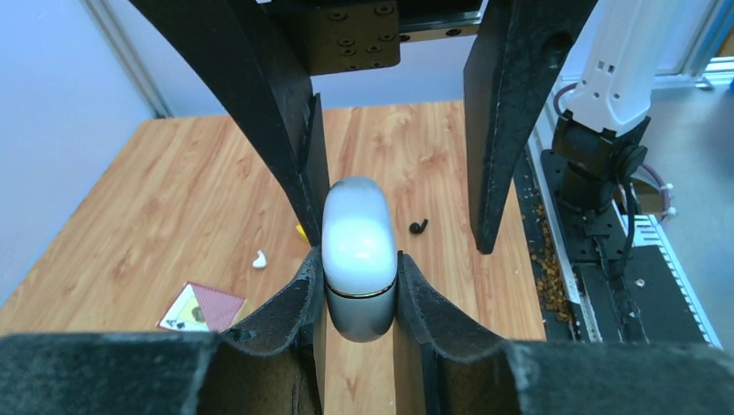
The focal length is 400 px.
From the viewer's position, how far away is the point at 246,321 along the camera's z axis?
84mm

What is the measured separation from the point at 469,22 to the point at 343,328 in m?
0.118

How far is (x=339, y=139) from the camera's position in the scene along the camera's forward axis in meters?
0.690

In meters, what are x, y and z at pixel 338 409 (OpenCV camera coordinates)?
(-0.029, 0.204, 0.395)

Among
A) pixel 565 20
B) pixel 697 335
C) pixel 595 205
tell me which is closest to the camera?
pixel 565 20

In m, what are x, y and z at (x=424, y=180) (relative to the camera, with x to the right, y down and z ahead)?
(0.086, -0.040, 0.595)

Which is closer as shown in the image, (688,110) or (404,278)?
(404,278)

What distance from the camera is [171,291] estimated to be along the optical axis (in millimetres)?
520

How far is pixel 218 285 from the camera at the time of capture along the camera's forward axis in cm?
51.6

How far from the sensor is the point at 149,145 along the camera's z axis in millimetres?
755

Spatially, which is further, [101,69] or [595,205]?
[101,69]

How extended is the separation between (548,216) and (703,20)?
438mm

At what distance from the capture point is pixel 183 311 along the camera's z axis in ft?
1.550

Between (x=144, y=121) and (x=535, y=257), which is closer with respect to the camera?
(x=535, y=257)

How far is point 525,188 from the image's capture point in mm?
572

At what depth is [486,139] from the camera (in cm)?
12.4

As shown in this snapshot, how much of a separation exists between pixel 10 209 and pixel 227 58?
0.661 m

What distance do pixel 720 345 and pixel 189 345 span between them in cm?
52.2

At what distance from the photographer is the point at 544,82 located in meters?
0.107

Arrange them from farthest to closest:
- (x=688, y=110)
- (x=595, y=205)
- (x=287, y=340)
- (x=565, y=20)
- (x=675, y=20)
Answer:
(x=688, y=110)
(x=595, y=205)
(x=675, y=20)
(x=565, y=20)
(x=287, y=340)

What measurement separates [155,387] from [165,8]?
0.278 ft

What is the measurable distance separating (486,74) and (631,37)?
314 millimetres

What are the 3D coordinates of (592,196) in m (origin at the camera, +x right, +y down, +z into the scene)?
(0.277, -0.013, 0.482)
